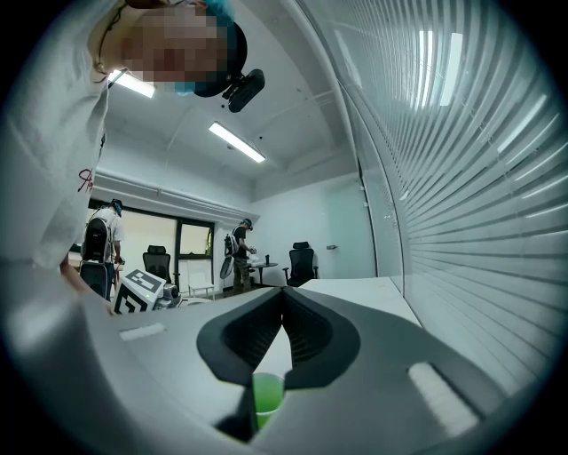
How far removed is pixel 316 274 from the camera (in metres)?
2.478

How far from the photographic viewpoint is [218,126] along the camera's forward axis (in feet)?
5.772

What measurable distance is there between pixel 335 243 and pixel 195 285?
9.420 ft

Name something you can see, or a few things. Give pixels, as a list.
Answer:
- green cup [267, 397]

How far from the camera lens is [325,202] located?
2.981 m

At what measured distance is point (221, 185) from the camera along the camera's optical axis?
11.478 feet

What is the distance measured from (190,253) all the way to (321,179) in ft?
12.412

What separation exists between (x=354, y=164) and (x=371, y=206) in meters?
1.749

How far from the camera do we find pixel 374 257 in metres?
2.220

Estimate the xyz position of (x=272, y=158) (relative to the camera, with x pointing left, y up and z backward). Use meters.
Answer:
(0.276, 1.673, -3.384)

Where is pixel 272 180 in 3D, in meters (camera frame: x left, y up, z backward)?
(0.319, 1.253, -4.029)

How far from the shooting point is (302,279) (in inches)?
99.88

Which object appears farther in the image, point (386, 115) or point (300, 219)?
point (300, 219)

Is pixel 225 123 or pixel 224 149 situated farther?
pixel 224 149

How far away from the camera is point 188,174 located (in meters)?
2.744

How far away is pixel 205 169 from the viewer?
311.0 centimetres

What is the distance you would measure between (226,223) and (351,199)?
10.920 feet
